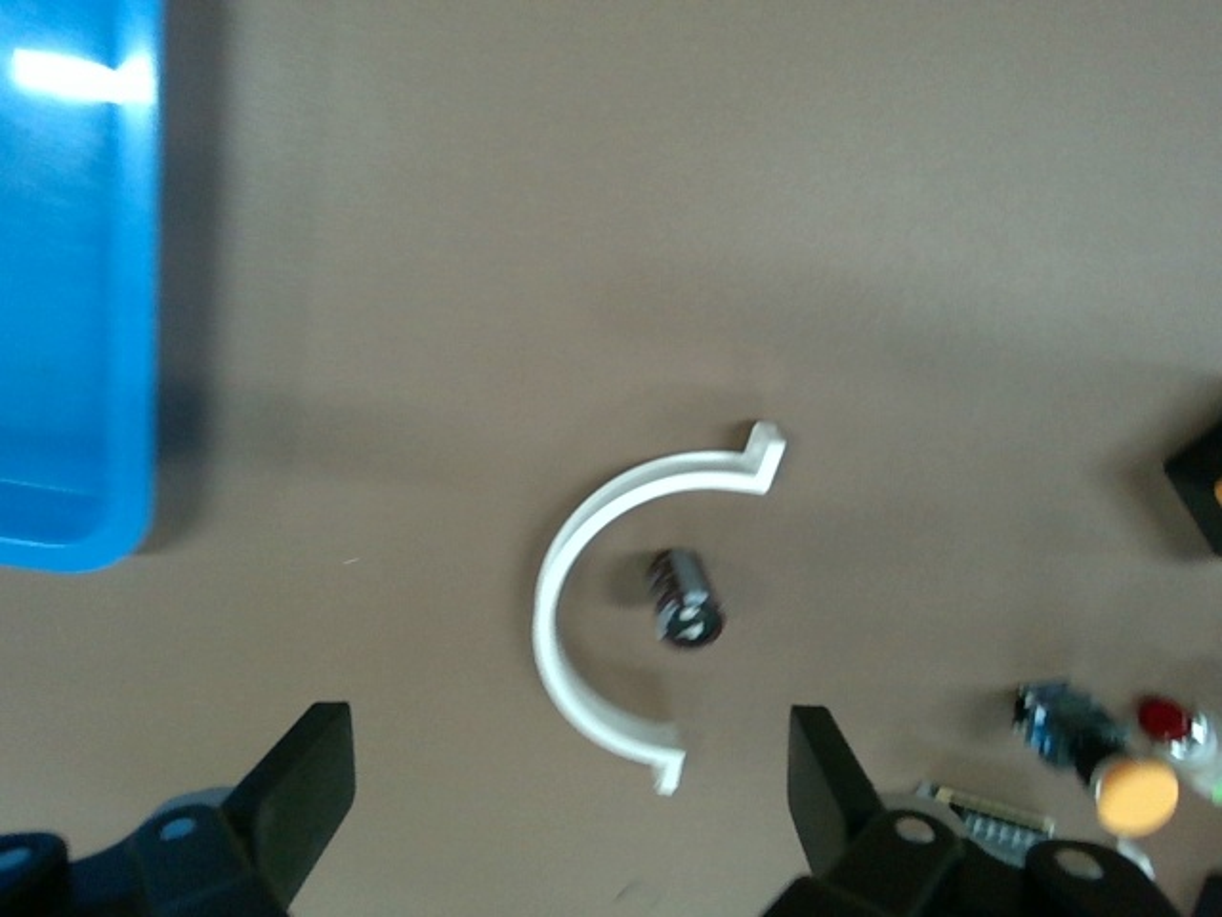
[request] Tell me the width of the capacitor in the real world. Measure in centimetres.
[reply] 2.5 centimetres
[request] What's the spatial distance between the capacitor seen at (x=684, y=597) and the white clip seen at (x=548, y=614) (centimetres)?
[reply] 6.6 centimetres
